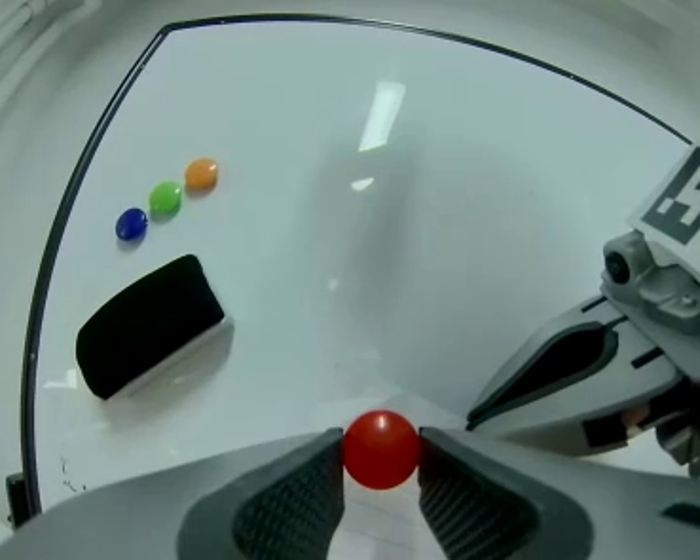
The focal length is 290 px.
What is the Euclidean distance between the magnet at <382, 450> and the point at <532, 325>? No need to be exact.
0.17 m
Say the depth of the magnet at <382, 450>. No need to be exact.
0.11 m
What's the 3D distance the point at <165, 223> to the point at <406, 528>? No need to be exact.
0.29 m
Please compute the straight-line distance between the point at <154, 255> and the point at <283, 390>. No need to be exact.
0.14 m
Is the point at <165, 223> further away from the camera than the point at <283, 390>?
yes
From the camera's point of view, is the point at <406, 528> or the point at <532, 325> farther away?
the point at <532, 325>
